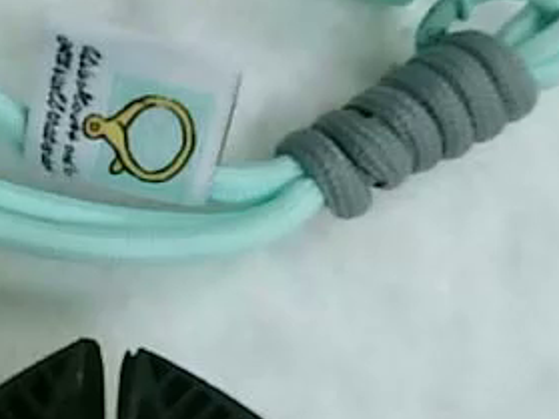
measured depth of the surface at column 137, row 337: 144 mm
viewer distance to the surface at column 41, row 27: 147 mm
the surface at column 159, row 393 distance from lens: 119 mm
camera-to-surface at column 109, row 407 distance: 140 mm
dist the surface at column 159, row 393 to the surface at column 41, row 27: 66 mm
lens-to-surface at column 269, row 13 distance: 152 mm
